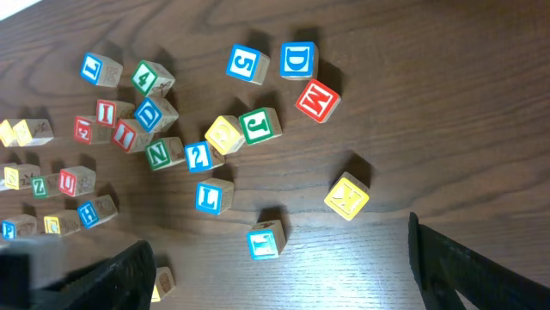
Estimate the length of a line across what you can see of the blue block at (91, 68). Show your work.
Physical size: about 3.0 cm
Opposite edges: (88, 80), (95, 56)
Size in the image = sqrt((95 - 88)^2 + (80 - 56)^2) = 25 px
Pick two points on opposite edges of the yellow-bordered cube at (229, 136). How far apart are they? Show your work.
Physical size: about 3.7 cm
Opposite edges: (214, 122), (240, 146)
Size in the image = sqrt((240 - 214)^2 + (146 - 122)^2) = 35 px
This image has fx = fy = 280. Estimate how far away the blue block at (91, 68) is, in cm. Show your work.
Depth = focal length * physical size / size in the image = 280 * 3.0 / 25 = 33.6 cm
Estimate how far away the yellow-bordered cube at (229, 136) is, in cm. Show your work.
Depth = focal length * physical size / size in the image = 280 * 3.7 / 35 = 29.6 cm
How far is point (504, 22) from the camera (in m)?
0.228
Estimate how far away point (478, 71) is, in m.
0.238
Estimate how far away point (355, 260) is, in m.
0.289
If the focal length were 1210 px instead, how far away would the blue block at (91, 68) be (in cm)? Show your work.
Depth = focal length * physical size / size in the image = 1210 * 3.0 / 25 = 145.2 cm
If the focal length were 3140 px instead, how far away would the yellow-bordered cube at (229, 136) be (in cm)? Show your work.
Depth = focal length * physical size / size in the image = 3140 * 3.7 / 35 = 331.9 cm
